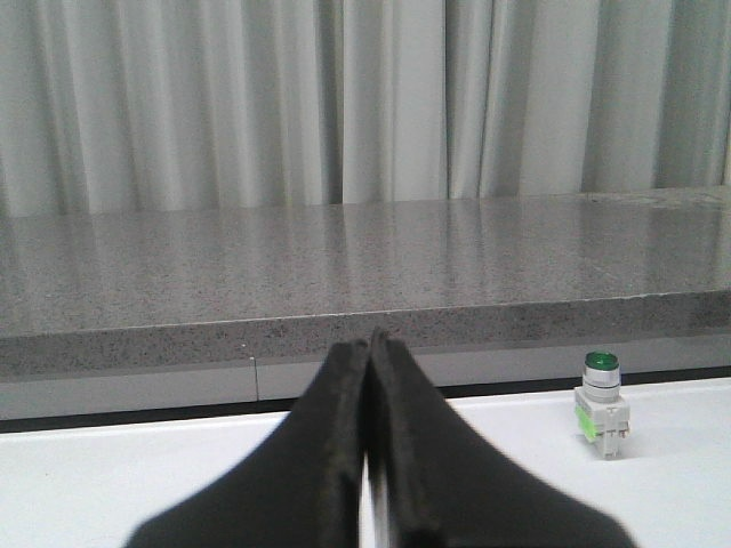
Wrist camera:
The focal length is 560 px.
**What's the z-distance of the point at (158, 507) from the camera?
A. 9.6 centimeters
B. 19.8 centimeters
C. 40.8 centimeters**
C.

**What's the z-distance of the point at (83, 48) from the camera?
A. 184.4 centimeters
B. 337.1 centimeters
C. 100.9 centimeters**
C.

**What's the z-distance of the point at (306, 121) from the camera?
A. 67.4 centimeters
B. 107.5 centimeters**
B.

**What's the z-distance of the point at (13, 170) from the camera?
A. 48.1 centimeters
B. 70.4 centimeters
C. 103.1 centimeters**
C.

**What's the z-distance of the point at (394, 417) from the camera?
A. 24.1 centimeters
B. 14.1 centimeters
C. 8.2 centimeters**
C.

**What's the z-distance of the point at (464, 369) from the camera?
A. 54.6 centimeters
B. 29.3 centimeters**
A.

